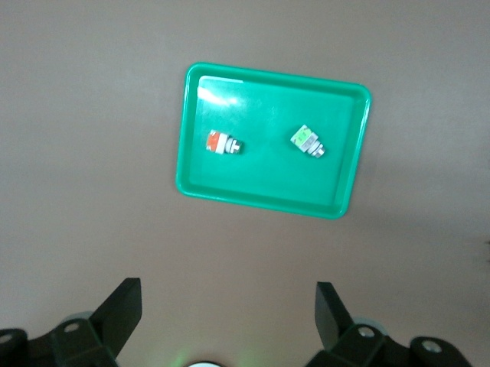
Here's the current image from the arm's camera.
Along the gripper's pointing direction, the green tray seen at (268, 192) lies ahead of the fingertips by 44 cm.
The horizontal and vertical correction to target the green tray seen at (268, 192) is 5 cm right and 1 cm up.
